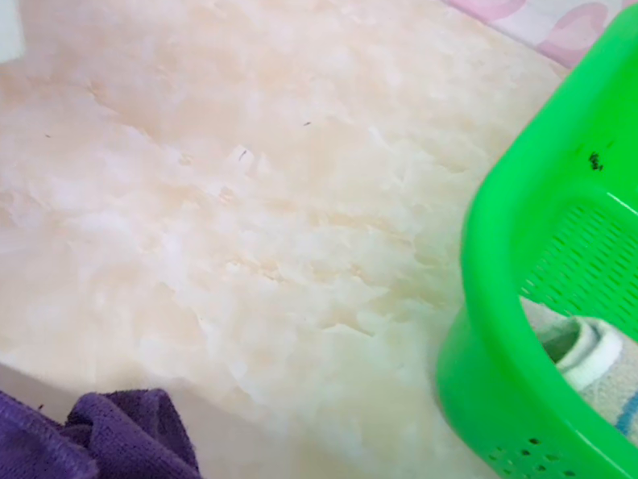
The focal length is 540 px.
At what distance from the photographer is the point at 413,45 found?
1.292 ft

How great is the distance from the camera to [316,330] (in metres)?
0.256

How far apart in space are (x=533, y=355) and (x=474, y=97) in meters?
0.253

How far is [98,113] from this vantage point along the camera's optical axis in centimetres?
28.2

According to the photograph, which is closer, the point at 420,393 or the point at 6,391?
the point at 6,391

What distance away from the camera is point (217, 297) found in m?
0.248

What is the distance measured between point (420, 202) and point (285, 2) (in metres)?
0.162

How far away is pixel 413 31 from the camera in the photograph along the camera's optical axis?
0.402 meters

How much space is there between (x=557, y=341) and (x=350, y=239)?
11.2cm

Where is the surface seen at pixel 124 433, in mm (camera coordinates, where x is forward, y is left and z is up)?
(177, 69, -64)

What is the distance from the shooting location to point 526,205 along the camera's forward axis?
212 millimetres

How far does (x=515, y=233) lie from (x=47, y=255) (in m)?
0.194

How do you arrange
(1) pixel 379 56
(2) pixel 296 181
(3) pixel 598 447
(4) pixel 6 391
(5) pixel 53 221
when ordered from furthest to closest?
(1) pixel 379 56
(2) pixel 296 181
(5) pixel 53 221
(4) pixel 6 391
(3) pixel 598 447

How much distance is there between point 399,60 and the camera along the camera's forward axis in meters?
0.381

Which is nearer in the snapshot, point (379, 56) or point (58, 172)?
point (58, 172)

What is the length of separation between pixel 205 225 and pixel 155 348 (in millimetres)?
67

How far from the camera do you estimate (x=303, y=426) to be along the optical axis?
0.229 metres

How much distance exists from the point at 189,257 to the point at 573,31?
14.08 inches

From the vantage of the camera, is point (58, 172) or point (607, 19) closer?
point (58, 172)

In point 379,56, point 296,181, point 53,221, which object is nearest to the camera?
point 53,221

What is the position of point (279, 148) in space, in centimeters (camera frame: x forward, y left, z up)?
(30.9, 2.4, 4.6)

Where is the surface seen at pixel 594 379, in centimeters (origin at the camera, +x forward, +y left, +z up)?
(19.0, -9.1, -4.5)

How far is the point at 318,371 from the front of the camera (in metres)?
0.245
